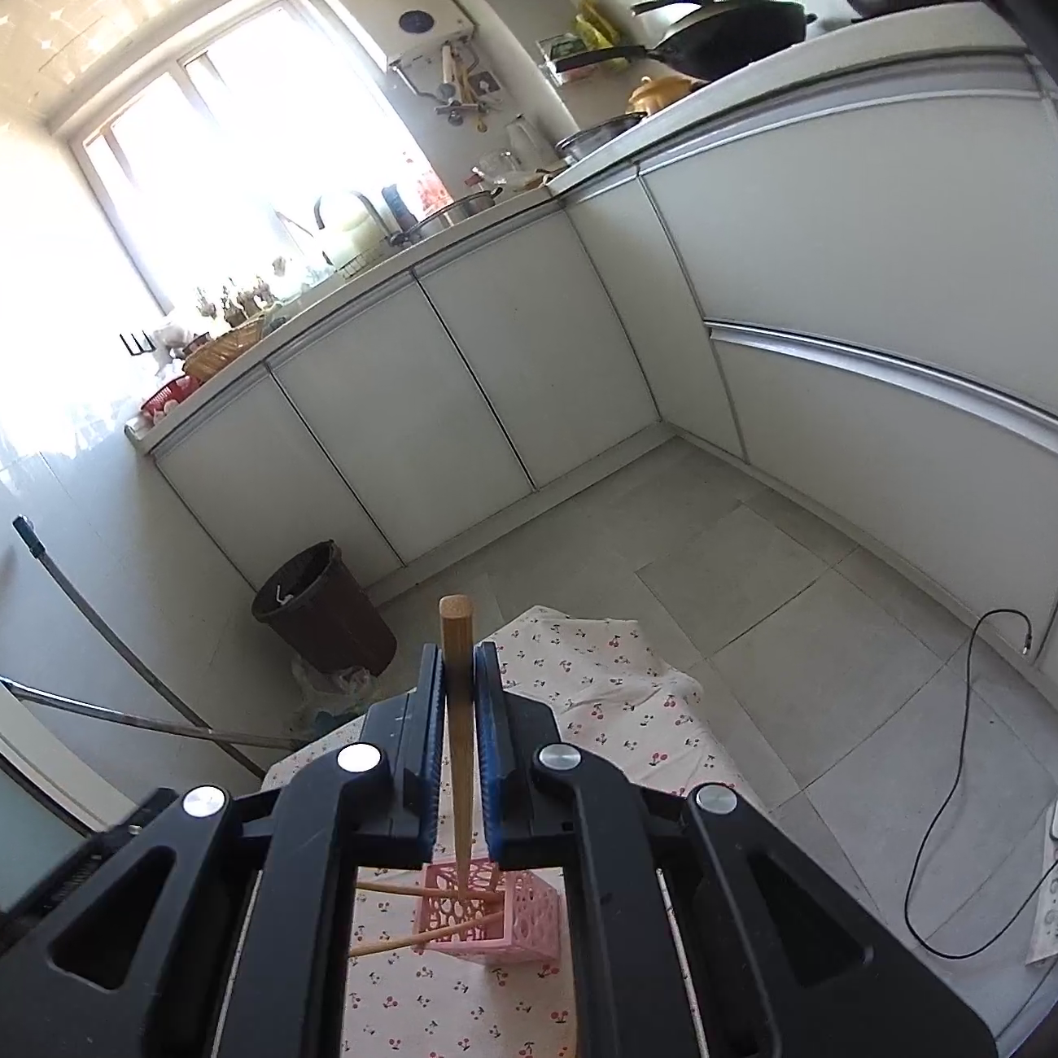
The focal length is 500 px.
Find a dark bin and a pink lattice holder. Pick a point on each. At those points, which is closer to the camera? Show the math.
Dark bin: at (326, 618), depth ≈ 106.9 cm
Pink lattice holder: at (530, 931), depth ≈ 27.4 cm
Depths: 27.4 < 106.9
Closer to the camera: pink lattice holder
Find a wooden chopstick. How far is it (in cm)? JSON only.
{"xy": [417, 938], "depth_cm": 26.3}
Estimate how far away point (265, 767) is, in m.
0.916
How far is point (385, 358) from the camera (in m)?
1.112
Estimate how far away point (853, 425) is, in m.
0.542
